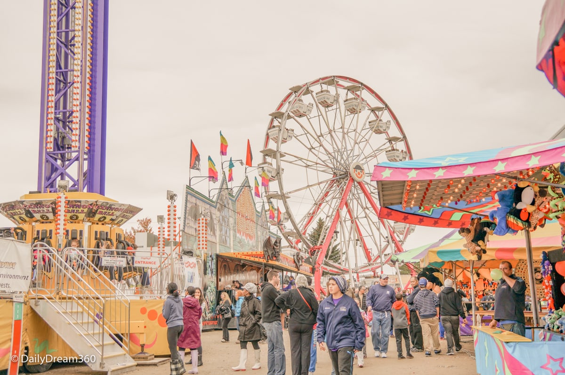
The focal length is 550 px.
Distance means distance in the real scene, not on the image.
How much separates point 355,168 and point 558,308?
68.1 ft

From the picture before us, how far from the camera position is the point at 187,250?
843 inches

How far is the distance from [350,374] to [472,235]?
12.4ft

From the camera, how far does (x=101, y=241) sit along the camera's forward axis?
18109 mm

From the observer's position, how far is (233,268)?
2686 centimetres

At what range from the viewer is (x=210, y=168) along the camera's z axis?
28.0 metres

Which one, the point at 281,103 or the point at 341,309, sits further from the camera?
the point at 281,103

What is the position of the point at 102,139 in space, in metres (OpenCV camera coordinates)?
(-6.79, -1.82, 20.83)

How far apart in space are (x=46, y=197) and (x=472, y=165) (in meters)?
16.1

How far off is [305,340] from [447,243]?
22.7 ft

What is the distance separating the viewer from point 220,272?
24891mm

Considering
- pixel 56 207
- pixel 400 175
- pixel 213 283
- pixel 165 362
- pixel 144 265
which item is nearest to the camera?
pixel 400 175

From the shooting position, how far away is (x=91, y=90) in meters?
20.7

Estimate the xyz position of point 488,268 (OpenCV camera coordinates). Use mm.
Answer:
(7458, 2956, 20000)

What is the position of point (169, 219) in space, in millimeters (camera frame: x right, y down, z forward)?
(-3244, 904, 15789)

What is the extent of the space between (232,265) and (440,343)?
1364 centimetres

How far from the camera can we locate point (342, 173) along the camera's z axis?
1120 inches

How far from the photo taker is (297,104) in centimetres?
2700

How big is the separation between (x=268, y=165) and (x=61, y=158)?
1001cm

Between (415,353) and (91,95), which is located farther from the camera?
(91,95)

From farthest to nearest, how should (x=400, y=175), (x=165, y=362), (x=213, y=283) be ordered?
1. (x=213, y=283)
2. (x=165, y=362)
3. (x=400, y=175)

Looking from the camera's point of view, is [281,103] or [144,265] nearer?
[144,265]

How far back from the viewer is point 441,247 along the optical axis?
13.0 meters
